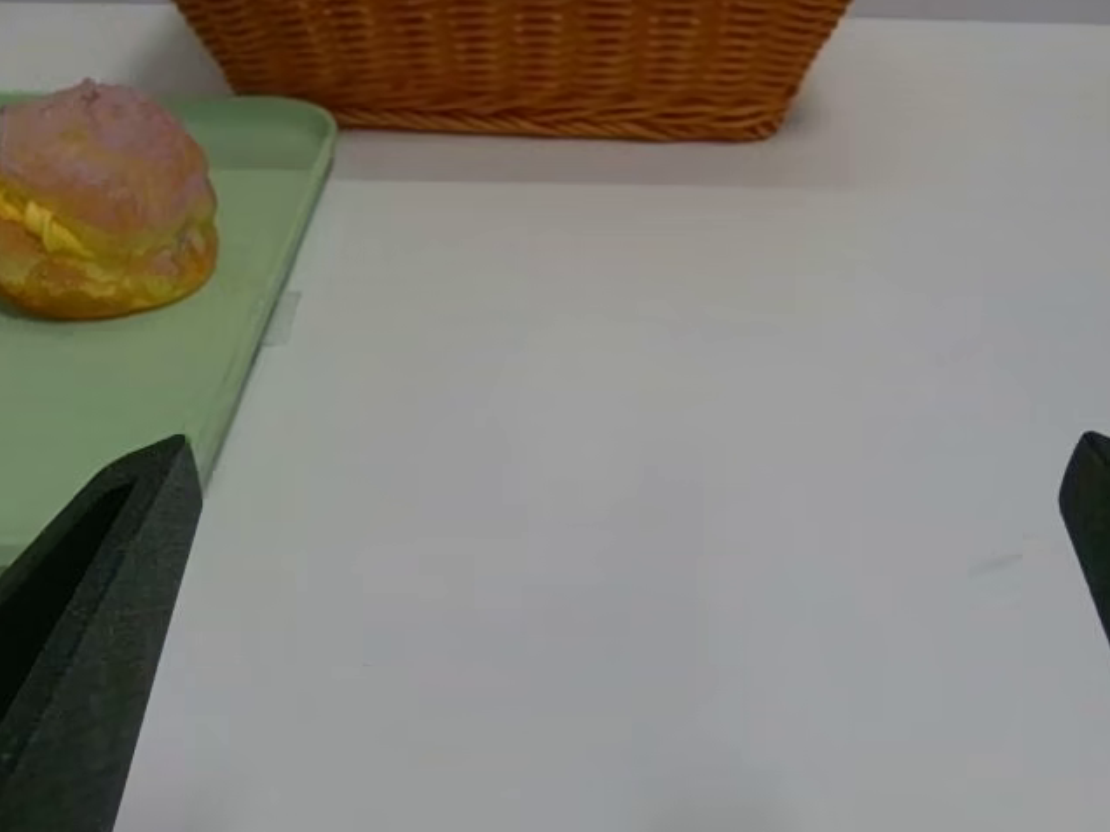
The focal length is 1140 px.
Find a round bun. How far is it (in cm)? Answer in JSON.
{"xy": [89, 201], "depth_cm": 32.2}
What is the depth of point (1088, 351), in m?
0.345
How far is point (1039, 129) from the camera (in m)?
0.473
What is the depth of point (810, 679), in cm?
24.5
